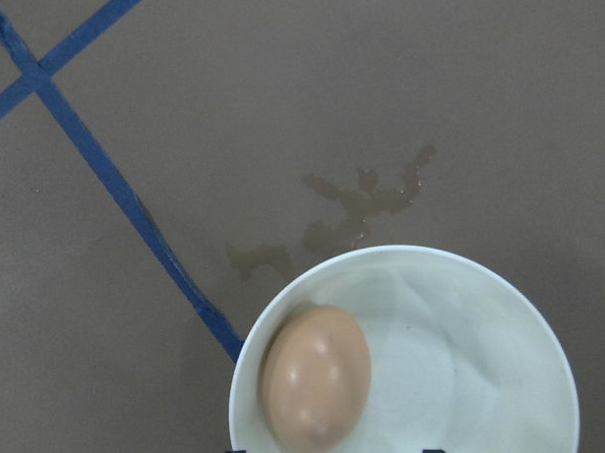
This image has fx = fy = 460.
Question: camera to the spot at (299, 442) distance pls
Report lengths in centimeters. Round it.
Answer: About 17 cm.

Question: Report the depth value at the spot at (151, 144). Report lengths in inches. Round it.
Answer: The camera is 9 in from the spot at (151, 144).

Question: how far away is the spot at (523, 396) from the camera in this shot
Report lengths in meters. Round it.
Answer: Roughly 0.18 m.

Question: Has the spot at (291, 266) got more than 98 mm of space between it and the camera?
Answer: Yes.

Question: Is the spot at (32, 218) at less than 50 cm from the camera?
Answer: Yes.

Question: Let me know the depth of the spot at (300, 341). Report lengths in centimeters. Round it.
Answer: Maybe 18 cm.

